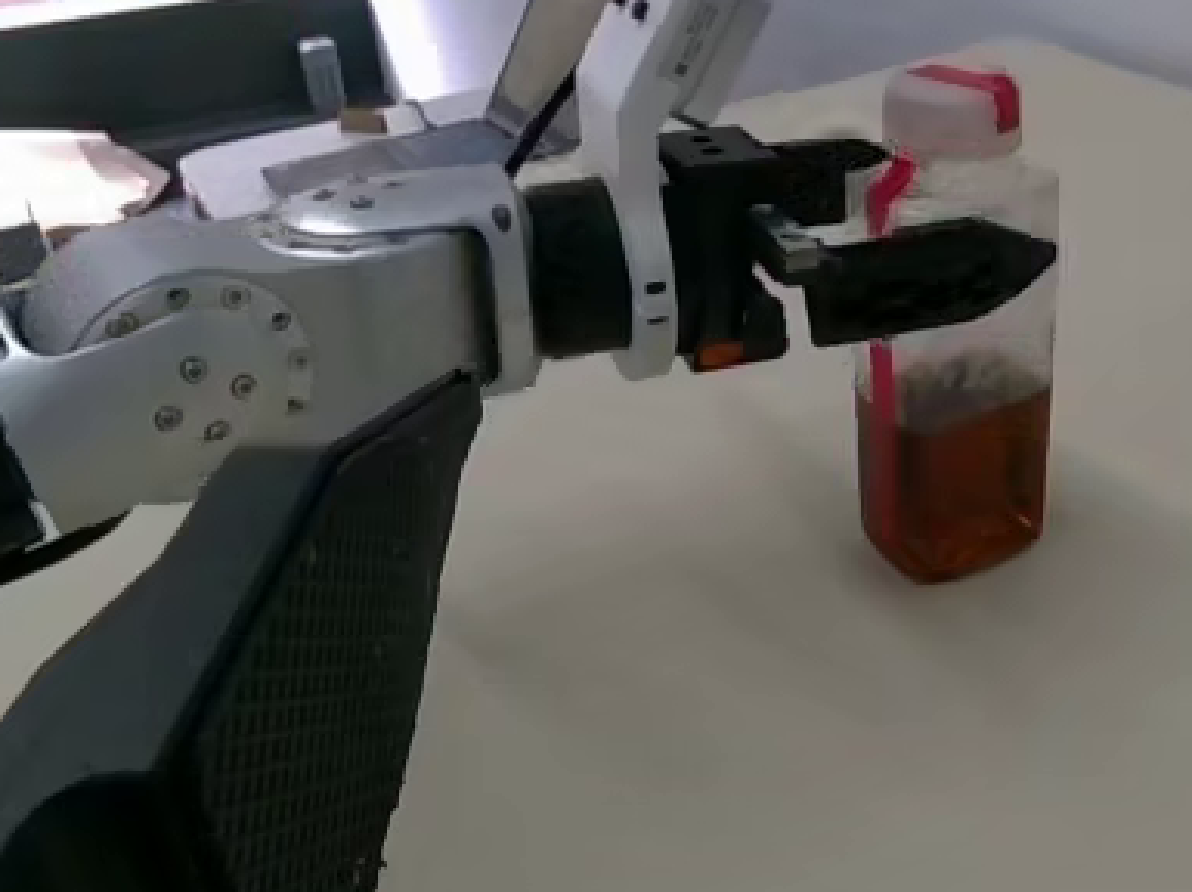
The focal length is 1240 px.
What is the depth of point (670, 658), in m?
0.376
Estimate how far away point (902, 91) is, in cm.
32.2
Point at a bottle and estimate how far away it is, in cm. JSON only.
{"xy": [952, 404], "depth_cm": 35.2}
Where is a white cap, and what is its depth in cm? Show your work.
Location: (945, 109)
Endpoints: (883, 111), (1020, 111)
Size in the image = 1020 − 883 = 137 px
Physical size ≈ 3.5 cm
Depth = focal length × physical size / size in the image = 1240 × 3.5 / 137 = 31.7 cm
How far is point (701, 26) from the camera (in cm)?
29.3
